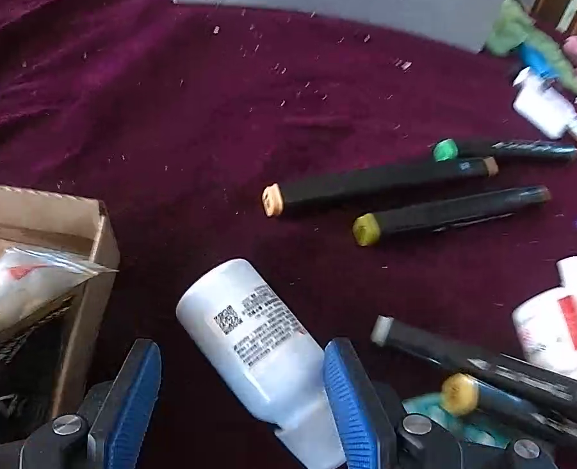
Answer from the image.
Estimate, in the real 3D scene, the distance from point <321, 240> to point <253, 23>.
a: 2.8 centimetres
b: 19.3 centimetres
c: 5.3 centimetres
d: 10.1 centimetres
b
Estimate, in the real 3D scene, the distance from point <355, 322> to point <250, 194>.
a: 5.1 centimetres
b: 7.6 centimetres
b
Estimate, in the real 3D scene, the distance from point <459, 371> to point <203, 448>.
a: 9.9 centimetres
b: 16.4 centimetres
a
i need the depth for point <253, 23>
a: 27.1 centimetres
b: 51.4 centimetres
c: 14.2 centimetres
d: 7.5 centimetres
a
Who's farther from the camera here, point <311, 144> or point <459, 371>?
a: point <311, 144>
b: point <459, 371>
a
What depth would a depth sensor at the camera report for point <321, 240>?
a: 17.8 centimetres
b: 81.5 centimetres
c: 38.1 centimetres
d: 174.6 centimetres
a
